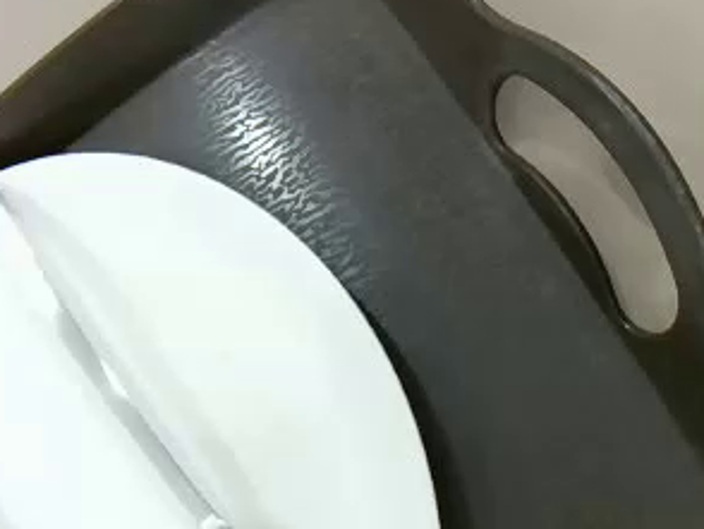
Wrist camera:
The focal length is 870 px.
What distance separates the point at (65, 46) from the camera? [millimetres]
280 mm
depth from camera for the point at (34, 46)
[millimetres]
326 mm
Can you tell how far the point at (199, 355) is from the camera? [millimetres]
251 mm
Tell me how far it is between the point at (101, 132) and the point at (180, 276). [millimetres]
79 mm
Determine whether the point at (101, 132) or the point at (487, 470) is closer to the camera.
the point at (487, 470)
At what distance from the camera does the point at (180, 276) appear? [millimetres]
256 mm
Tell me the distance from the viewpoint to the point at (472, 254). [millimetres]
252 mm
